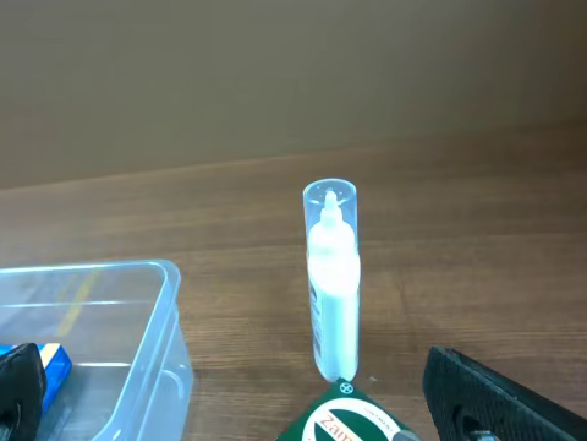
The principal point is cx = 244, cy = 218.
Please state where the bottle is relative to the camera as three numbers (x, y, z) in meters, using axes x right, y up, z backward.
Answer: (0.046, 0.013, -0.211)
